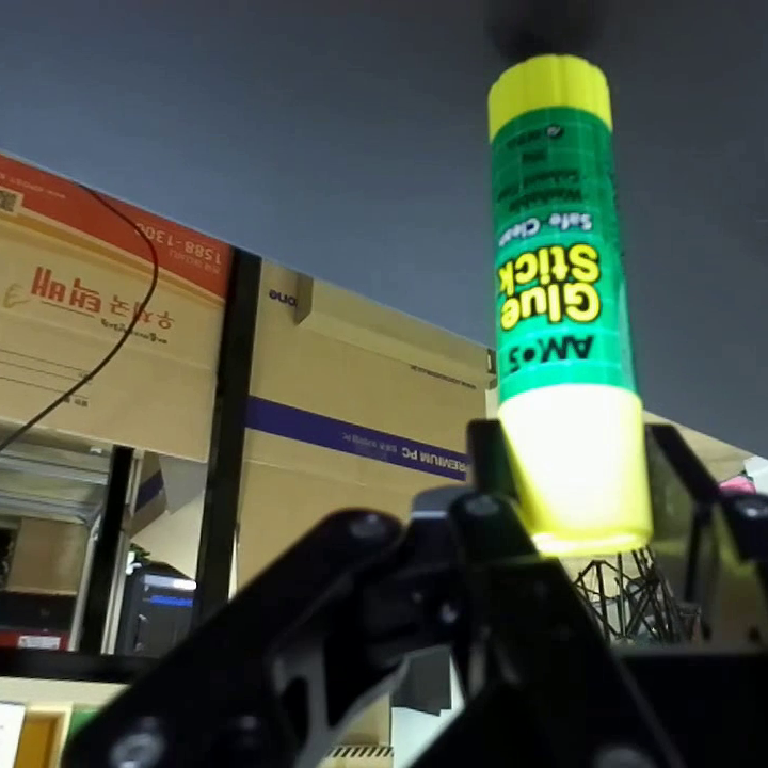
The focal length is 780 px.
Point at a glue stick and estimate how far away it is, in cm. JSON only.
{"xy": [558, 245], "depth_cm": 16.7}
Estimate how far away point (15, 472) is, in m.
2.337
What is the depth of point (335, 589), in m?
0.105
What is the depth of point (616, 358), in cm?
16.1
